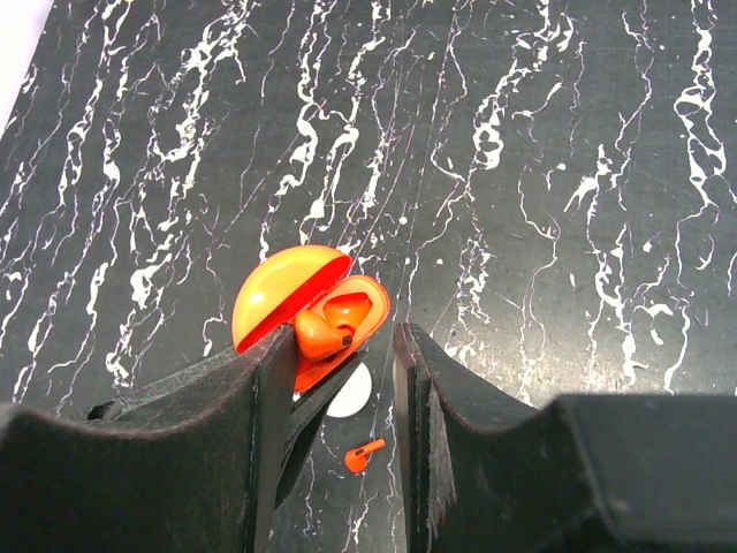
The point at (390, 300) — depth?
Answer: Roughly 374 mm from the viewpoint.
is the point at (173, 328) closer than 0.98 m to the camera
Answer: Yes.
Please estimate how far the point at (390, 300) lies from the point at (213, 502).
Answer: roughly 310 mm
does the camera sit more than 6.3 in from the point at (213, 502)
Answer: No.
